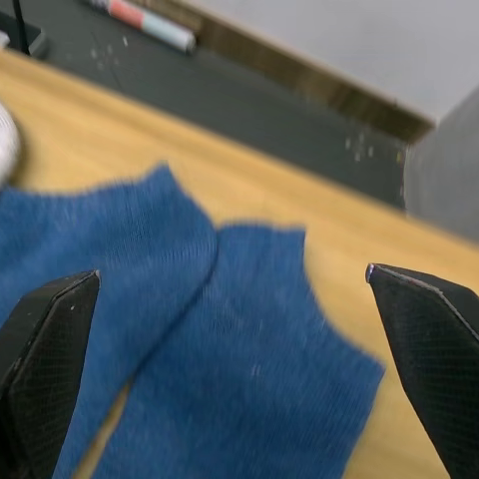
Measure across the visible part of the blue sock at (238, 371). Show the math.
True size ≈ 8.3 cm
Edge pixels: (164, 340), (363, 424)
Size in the image = √((363 − 164)² + (424 − 340)²) = 216 px
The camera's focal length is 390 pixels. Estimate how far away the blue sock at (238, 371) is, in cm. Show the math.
Distance = focal length × true size / size in the image = 390 × 8.3 / 216 = 15.0 cm
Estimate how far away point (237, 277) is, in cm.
16.6
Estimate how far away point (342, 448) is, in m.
0.14
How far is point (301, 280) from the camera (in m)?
0.17
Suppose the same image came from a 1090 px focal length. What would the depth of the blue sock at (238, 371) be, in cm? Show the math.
Distance = focal length × true size / size in the image = 1090 × 8.3 / 216 = 41.9 cm
